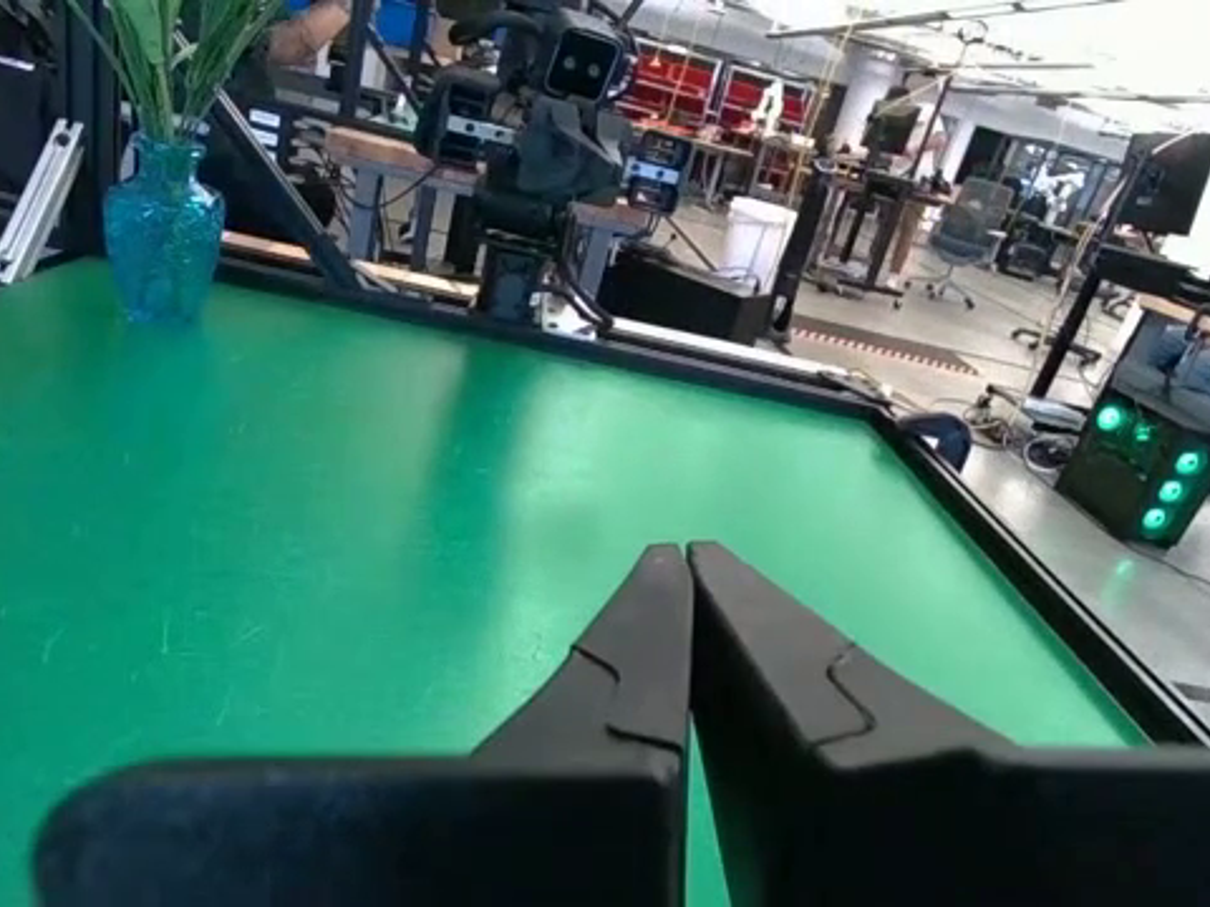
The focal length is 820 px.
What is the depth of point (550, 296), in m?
0.770
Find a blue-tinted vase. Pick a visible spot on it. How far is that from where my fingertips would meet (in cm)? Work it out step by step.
Where the fingertips would meet: pixel (668, 585), depth ≈ 10.9 cm
Blue-tinted vase: pixel (165, 210), depth ≈ 55.9 cm
Ahead = object depth - fingertip depth = 55.9 - 10.9 = 45.0 cm
Right of the fingertips ≈ -30.3 cm
Down from the fingertips ≈ -18.1 cm
Straight-line distance = √(ahead² + right² + down²) = √(45.0² + (-30.3)² + (-18.1)²) = 57.2 cm
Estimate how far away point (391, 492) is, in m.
0.448
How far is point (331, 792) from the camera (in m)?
0.034
